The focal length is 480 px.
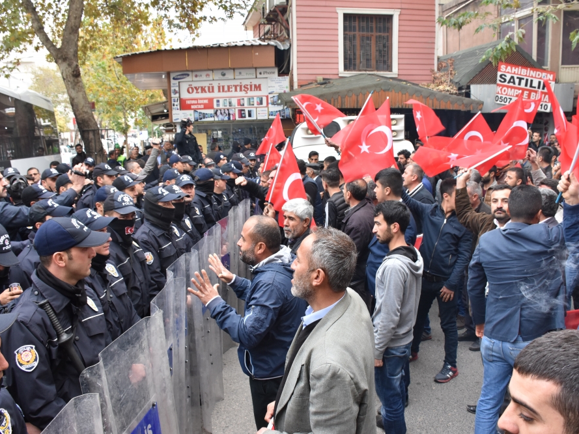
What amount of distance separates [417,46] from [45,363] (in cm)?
1748

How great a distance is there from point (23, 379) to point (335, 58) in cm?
1633

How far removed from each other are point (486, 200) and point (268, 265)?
4.13 m

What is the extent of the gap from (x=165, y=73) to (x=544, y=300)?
53.0 feet

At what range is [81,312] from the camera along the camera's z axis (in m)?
2.89

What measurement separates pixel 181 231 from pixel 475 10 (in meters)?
19.9

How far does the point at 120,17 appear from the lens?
13.6m

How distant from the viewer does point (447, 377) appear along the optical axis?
16.4ft

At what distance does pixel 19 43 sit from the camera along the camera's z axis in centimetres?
1247

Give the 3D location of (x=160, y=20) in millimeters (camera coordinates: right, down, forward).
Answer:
(-3951, -6026, 14792)

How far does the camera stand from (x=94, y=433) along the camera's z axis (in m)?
2.11

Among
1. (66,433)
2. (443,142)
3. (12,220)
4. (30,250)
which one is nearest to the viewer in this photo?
(66,433)

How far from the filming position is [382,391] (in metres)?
3.77

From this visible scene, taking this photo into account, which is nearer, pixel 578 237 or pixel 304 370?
pixel 304 370

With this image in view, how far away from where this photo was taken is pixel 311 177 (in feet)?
31.0

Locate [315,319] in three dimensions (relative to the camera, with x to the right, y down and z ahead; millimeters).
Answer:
(126, 498, 2334)

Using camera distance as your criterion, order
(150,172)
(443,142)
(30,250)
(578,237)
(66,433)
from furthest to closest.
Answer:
(150,172) → (443,142) → (30,250) → (578,237) → (66,433)

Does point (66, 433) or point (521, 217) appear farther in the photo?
point (521, 217)

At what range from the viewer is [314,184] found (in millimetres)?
7418

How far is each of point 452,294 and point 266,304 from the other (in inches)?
106

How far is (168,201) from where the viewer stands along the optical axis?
4.79 metres

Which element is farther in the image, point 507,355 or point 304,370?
point 507,355

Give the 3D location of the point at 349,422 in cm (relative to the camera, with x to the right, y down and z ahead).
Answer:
(25, 85, 200)
